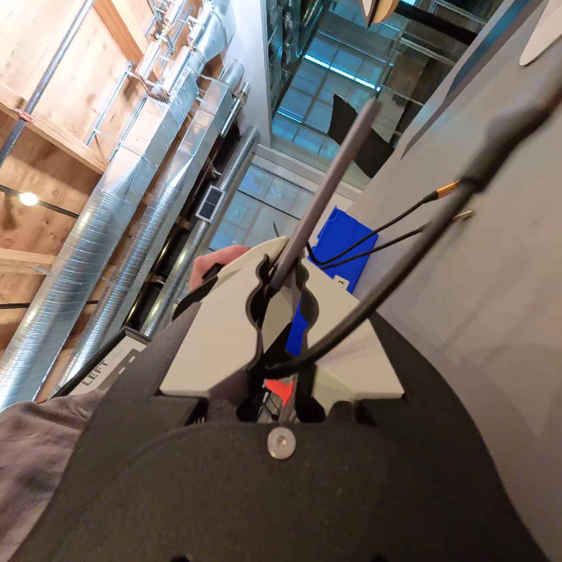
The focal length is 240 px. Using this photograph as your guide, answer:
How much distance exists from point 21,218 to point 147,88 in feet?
6.192

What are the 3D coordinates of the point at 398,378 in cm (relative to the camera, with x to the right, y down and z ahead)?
(3.4, 2.8, 6.7)

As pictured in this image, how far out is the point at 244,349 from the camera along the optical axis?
0.075m

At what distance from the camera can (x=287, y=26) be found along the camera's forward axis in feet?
13.486

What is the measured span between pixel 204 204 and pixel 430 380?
5019 mm

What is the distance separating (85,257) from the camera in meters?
2.519

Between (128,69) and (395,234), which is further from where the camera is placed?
(128,69)

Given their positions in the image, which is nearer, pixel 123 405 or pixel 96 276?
pixel 123 405

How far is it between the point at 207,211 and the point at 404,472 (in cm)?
500.5

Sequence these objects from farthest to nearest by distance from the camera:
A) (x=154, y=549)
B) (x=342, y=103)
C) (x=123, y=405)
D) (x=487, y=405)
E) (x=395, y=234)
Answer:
(x=342, y=103) > (x=395, y=234) > (x=487, y=405) > (x=123, y=405) > (x=154, y=549)

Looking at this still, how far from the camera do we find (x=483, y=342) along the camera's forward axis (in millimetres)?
142

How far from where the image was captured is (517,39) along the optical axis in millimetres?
288

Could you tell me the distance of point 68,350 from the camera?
338.3 centimetres

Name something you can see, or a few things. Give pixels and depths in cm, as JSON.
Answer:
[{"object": "slim grey hub", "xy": [322, 194], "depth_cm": 12.8}, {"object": "blue bin", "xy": [337, 243], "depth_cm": 45.0}]

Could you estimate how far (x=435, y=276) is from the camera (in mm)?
222

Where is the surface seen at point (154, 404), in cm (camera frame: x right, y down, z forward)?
(-3.2, 3.1, 6.0)

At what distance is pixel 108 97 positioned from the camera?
8.555 ft

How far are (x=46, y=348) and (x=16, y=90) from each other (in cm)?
239.2
